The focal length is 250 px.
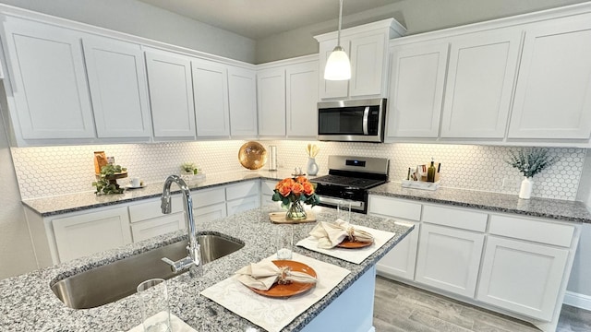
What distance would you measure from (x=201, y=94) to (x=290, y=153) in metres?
1.44

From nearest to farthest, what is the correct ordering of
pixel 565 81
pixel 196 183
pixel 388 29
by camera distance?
pixel 565 81, pixel 388 29, pixel 196 183

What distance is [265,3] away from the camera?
8.86 feet

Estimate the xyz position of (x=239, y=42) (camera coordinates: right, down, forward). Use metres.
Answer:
(-0.81, -1.79, 3.70)

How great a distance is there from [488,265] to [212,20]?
12.6 feet

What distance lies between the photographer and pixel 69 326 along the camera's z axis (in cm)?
76

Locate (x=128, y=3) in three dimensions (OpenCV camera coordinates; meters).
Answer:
(-1.70, -1.67, 2.60)

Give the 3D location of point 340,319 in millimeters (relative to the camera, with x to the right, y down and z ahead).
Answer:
(231, 791, 1309)

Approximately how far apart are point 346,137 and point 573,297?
2464 mm

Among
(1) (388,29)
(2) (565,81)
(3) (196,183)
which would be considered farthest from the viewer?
(3) (196,183)

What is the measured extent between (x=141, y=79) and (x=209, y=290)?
2347mm

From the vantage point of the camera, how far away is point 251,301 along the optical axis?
34.0 inches

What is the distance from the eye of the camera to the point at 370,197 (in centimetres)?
251

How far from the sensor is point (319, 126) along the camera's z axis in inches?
119

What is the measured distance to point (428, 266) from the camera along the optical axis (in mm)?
2330

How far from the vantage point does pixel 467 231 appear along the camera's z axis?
211cm

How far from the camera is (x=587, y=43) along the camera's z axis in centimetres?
179

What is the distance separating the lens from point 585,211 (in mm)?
1854

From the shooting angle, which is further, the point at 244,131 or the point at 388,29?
the point at 244,131

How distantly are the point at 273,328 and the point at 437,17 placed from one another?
3.04m

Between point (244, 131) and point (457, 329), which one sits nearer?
point (457, 329)

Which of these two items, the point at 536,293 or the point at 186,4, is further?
the point at 186,4

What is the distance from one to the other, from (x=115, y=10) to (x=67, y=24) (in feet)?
2.16
